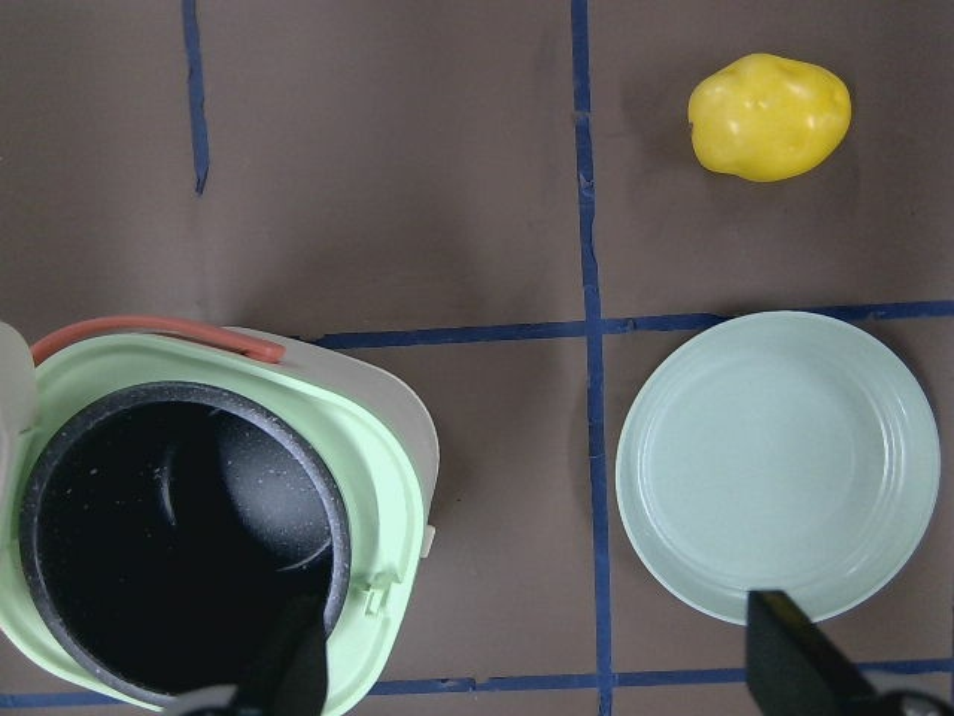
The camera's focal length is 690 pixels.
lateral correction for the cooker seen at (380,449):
left
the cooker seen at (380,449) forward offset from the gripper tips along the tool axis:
12.6 cm
